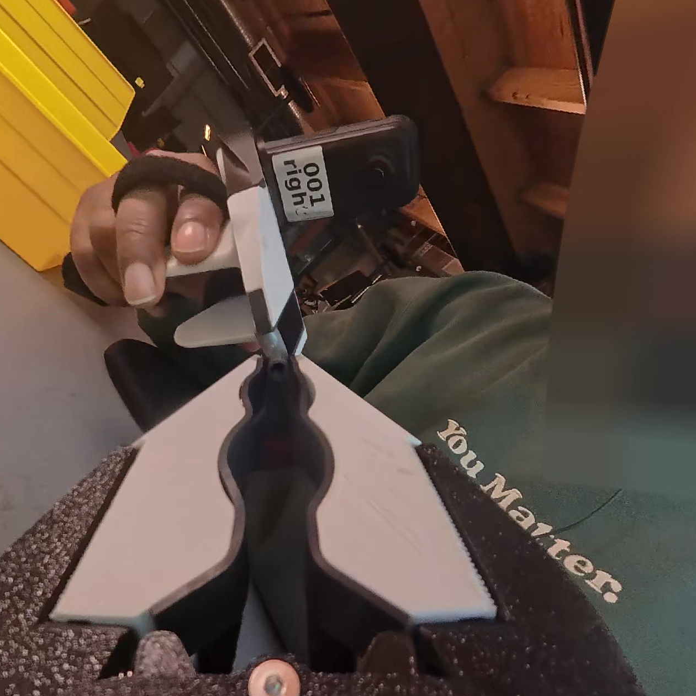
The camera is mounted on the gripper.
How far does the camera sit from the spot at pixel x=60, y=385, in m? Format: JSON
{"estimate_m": 0.262}
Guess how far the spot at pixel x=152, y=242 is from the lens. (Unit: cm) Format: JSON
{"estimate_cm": 16.8}
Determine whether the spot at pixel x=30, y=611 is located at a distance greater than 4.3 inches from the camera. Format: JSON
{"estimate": false}
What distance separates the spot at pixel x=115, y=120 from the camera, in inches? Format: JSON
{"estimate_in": 24.6}
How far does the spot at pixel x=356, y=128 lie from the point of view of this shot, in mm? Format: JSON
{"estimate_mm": 260}
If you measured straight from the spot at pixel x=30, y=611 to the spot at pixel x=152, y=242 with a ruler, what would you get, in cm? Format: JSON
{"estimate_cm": 14.2}
